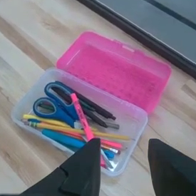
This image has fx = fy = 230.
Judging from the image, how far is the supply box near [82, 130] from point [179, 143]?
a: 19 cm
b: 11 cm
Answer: a
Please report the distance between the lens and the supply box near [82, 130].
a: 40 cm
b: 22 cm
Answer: a
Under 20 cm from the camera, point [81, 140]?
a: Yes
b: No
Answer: b
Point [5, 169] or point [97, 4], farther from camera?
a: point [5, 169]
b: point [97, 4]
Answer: b
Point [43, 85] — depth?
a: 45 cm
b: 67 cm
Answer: a
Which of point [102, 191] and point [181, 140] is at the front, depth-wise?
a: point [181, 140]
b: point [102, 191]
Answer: b
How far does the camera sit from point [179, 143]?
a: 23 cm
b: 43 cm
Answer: b
